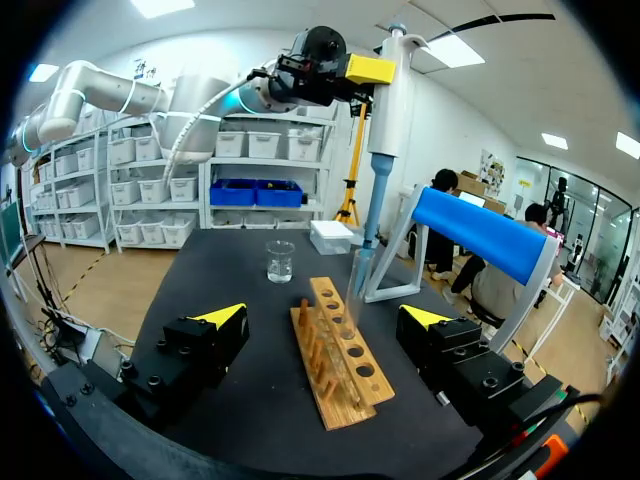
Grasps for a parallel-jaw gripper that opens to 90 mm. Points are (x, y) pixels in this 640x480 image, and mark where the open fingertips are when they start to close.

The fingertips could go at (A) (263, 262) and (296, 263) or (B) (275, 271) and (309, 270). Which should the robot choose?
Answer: A

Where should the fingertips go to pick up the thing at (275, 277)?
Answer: [[262, 263], [297, 263]]

